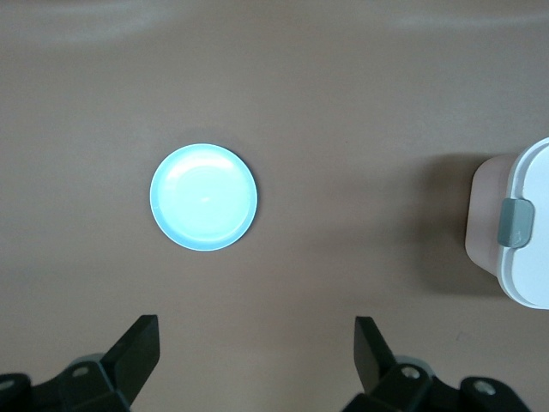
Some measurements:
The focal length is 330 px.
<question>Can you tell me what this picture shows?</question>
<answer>A round pale blue dish-like object and part of a white-lidded container sit on a plain greyish-brown surface, with two black gripper fingers at the bottom.</answer>
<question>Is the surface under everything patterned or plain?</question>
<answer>Plain, with soft reflections</answer>
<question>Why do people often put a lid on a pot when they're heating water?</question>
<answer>A lid traps heat, so the water boils sooner.</answer>
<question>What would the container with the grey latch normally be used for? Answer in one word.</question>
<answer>Storage</answer>
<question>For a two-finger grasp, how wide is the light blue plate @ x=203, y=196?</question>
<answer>188 mm</answer>
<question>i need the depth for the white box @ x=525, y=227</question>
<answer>438 mm</answer>
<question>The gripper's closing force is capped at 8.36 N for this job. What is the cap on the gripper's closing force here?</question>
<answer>8.36 N</answer>
